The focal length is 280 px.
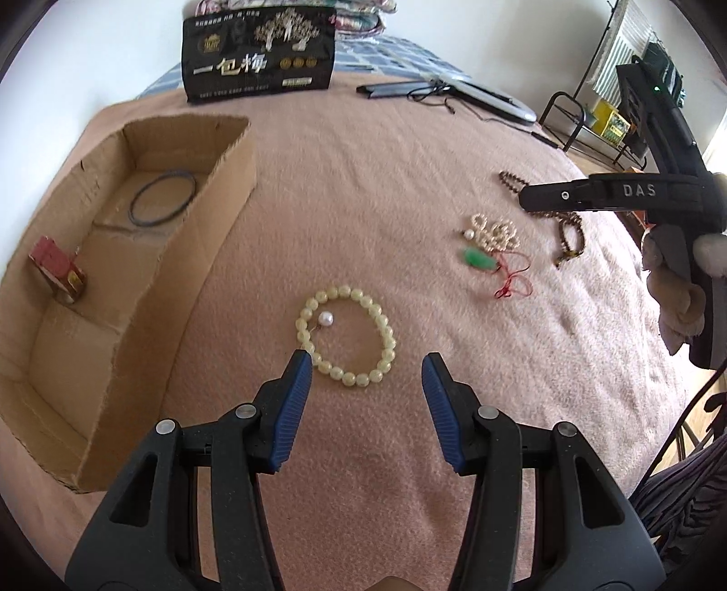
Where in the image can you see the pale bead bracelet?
(346, 335)

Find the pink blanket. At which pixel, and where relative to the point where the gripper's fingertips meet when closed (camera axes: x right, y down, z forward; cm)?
(364, 173), offset (0.0, -14.1, 11.8)

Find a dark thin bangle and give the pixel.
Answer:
[161, 203]

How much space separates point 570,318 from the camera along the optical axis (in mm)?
202

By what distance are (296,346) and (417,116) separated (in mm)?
364

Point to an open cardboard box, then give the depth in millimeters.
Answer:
[200, 237], 139 millimeters

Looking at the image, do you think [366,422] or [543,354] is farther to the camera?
[543,354]

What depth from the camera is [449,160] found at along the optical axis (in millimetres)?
294

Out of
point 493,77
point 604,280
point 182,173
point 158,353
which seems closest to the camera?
point 158,353

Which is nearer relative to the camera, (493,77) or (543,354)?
(543,354)

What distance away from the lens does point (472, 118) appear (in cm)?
39.9

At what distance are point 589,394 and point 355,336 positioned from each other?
0.662 feet

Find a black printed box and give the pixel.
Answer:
[259,55]

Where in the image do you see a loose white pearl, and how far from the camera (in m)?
(326, 319), 0.165 m

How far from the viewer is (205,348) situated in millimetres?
144

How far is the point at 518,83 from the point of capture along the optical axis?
1351 millimetres

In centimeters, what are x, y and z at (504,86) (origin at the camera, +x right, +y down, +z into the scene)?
(96.1, -138.2, 138.0)

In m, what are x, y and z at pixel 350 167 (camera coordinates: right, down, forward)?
(-0.014, -0.114, 0.251)

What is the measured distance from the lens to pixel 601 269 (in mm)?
253

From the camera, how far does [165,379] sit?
0.405ft

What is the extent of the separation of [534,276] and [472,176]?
13.7 cm

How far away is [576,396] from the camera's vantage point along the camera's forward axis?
0.16m

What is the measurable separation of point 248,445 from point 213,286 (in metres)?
0.13
